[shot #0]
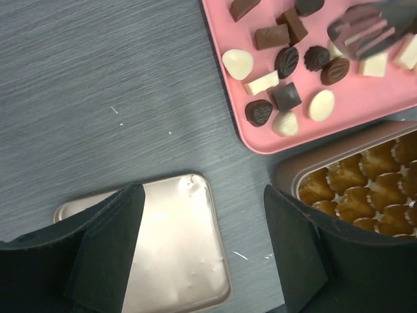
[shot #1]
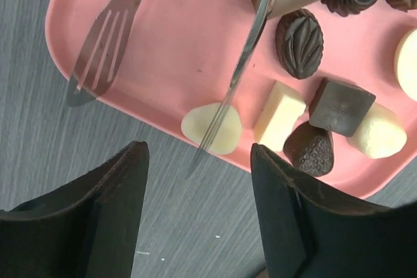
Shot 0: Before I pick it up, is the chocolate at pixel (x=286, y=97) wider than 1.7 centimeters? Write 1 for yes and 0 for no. 1
